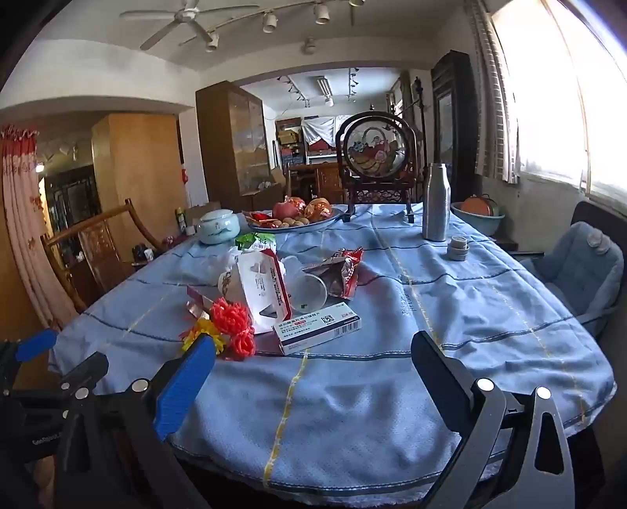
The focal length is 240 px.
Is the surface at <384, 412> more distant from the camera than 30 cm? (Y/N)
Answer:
N
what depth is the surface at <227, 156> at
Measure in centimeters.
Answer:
230.0 cm
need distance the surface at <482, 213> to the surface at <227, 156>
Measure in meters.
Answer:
2.425 m
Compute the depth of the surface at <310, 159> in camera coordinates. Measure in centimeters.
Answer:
503.6 cm
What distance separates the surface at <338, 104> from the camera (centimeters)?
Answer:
432.1 cm
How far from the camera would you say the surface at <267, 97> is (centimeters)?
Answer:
342.1 cm
